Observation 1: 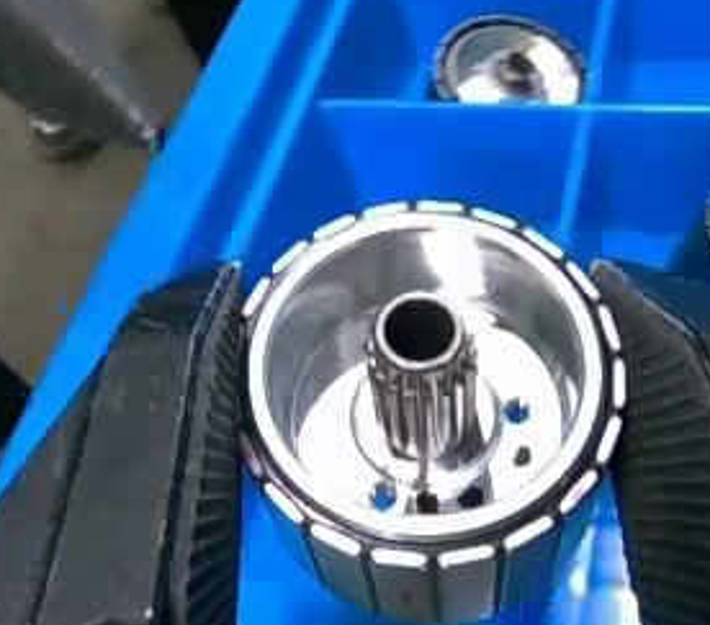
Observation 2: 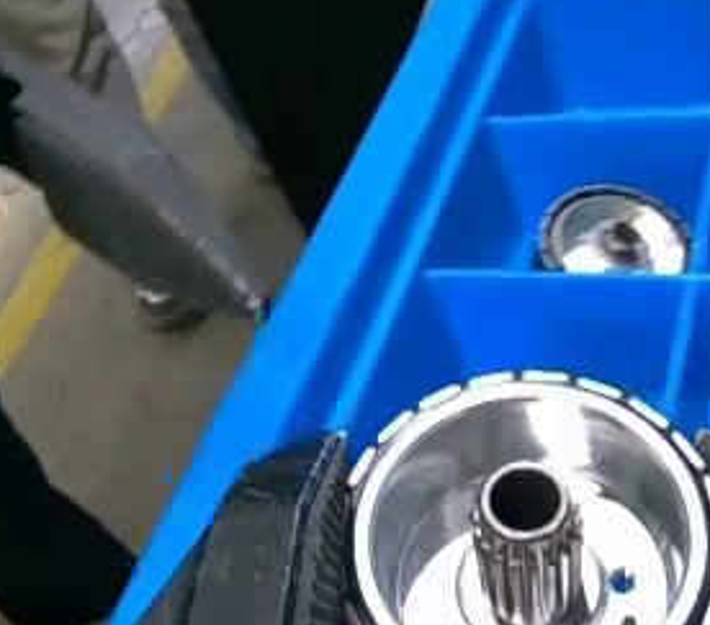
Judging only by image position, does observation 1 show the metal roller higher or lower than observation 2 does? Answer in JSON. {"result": "higher"}
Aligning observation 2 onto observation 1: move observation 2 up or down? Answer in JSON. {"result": "up"}
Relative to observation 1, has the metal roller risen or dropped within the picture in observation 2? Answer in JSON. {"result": "dropped"}
